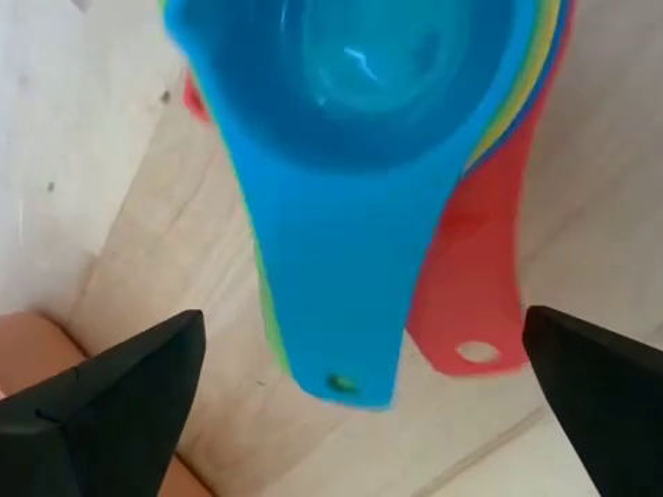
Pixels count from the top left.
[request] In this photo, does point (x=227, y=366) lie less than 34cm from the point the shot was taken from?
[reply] yes
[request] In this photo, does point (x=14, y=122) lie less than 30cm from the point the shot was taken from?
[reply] yes
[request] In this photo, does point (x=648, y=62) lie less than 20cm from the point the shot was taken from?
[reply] yes
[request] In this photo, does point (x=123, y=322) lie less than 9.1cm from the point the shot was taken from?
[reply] no
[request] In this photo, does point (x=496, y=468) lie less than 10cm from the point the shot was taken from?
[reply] no
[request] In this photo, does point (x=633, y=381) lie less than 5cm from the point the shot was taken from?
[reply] no
